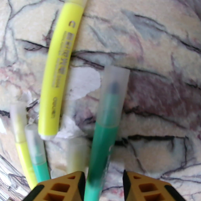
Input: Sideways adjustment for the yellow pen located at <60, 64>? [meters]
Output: Left by 0.030 meters.
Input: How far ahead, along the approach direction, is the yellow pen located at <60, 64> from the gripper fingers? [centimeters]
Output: 2.0 centimeters.
